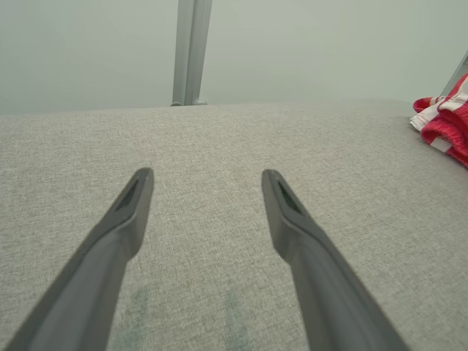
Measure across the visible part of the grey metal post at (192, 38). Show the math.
Real span ≈ 7.0 cm
Edges: (176, 37), (206, 40)
Span in pixels = √((206 - 176)² + (40 - 37)²) = 30 px
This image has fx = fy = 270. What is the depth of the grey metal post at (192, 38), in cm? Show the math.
Distance = focal length · real span / span in pixels = 270 · 7.0 / 30 = 63.0 cm
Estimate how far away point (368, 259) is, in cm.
17.5
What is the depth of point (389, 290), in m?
0.159
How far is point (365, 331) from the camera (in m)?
0.051
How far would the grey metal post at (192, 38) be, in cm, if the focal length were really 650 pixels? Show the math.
Distance = focal length · real span / span in pixels = 650 · 7.0 / 30 = 151.7 cm
